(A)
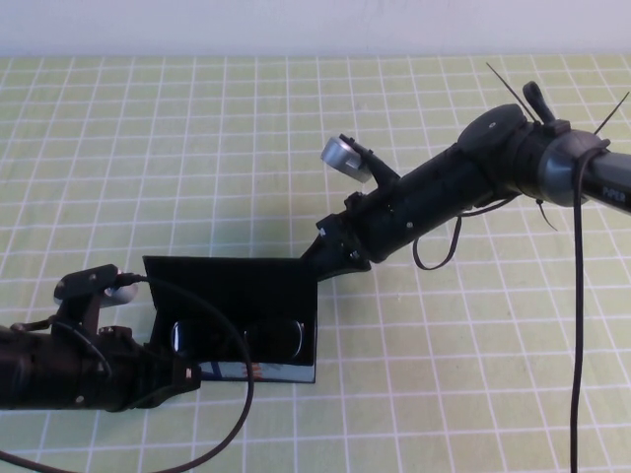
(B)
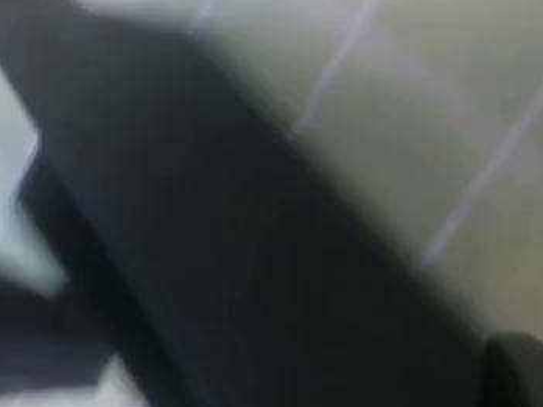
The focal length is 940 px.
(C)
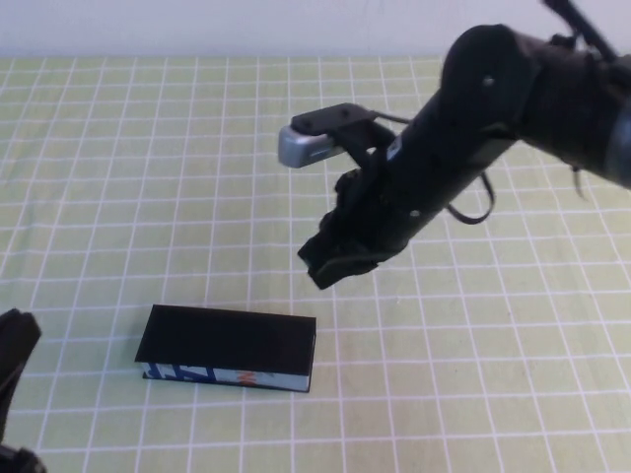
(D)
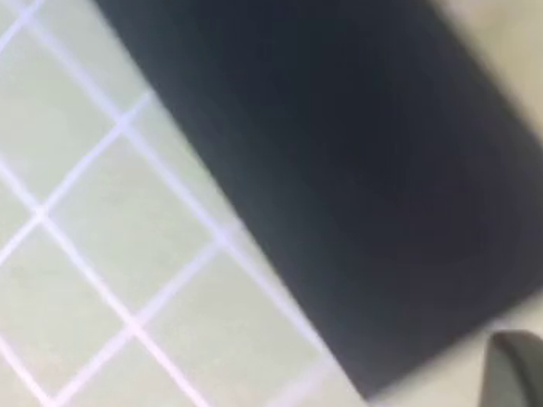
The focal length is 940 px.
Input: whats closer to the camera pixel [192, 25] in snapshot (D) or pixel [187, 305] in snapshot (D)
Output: I'd say pixel [192, 25] in snapshot (D).
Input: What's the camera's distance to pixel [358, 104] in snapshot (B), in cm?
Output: The depth is 21.8 cm.
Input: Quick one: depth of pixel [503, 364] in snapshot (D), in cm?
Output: 11.2 cm from the camera.
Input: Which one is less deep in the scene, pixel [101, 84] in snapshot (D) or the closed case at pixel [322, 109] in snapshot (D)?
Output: Going with the closed case at pixel [322, 109] in snapshot (D).
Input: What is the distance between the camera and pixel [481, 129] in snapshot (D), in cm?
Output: Somewhere near 22.0 cm.
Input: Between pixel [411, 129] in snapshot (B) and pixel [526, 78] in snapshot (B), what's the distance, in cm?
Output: Estimated: 2.8 cm.
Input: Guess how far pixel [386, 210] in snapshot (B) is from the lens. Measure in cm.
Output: About 21.0 cm from the camera.
